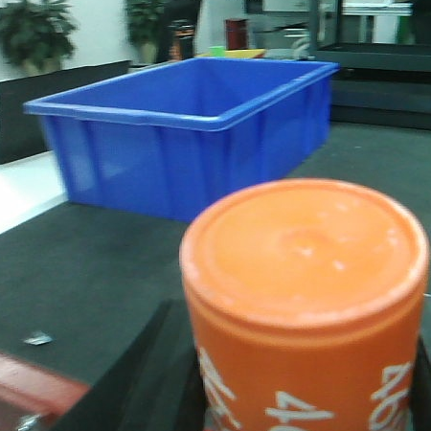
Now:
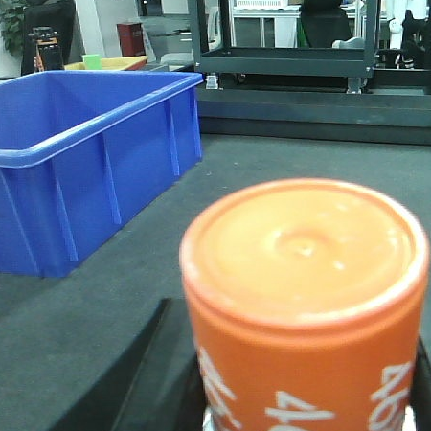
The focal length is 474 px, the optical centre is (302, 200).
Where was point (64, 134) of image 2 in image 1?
[240, 107]
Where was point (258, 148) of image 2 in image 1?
[376, 136]
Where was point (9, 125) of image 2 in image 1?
[169, 103]
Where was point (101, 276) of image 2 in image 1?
hidden
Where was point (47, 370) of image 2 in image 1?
hidden
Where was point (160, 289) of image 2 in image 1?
hidden
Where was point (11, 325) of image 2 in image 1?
hidden
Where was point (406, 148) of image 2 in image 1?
out of view
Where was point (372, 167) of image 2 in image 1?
out of view
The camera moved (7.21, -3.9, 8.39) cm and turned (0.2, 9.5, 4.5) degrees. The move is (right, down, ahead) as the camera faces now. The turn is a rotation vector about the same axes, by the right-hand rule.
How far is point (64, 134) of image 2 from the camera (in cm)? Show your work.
Same point in image 1: (240, 107)
Lens distortion: small
Corrected for the turn = (240, 107) rotated by (-0.2, -9.5, -4.5) degrees = (150, 114)
Shift in x = 150 - 64 = 86 px
Pixels from centre = 150 - 302 = -152 px
Depth = (focal length * move right - pixels from centre * move ahead) / shift = (474 * 7.21 - (-152) * 8.39) / 86 = (3417.54 - (-1275.28)) / 86 = 4692.82 / 86 = 54.6 cm
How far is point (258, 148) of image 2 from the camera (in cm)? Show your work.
Same point in image 1: (376, 136)
Lens distortion: small
Corrected for the turn = (376, 136) rotated by (-0.2, -9.5, -4.5) degrees = (292, 136)
Shift in x = 292 - 258 = 34 px
Pixels from centre = 292 - 302 = -10 px
Depth = (focal length * move right - pixels from centre * move ahead) / shift = (474 * 7.21 - (-10) * 8.39) / 34 = (3417.54 - (-83.9)) / 34 = 3501.44 / 34 = 103.0 cm
